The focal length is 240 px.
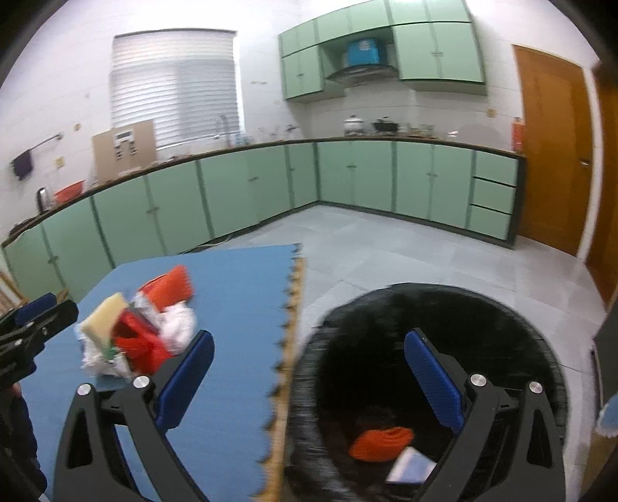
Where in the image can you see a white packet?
(411, 465)

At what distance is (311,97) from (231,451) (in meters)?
3.201

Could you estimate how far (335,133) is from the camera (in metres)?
2.730

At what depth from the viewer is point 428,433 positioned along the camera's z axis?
0.308 meters

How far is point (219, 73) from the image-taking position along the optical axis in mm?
1803

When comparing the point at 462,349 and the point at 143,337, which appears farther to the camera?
the point at 462,349

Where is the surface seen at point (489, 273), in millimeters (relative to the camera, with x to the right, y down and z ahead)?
(1159, 71, 1204)

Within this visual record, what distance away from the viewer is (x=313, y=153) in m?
2.438

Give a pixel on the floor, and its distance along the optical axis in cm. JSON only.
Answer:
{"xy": [425, 251], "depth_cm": 153.5}

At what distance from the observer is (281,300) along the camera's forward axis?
354 mm

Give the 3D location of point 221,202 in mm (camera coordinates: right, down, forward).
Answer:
(-725, -496, 1828)

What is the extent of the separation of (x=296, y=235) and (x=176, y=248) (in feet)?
3.243

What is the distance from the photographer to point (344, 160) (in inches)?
89.12

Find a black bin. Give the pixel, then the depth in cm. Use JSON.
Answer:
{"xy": [483, 309], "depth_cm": 26.7}

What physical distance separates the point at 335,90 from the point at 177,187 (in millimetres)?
2061

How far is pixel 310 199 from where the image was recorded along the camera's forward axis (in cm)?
261.3

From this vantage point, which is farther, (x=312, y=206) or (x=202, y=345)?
(x=312, y=206)

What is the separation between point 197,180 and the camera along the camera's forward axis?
1.616 metres

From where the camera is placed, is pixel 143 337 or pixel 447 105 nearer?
pixel 143 337

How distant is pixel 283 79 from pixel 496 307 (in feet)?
10.668

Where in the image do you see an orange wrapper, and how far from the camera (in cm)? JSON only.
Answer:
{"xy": [381, 444], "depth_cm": 28.7}

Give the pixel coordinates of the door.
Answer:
(552, 146)
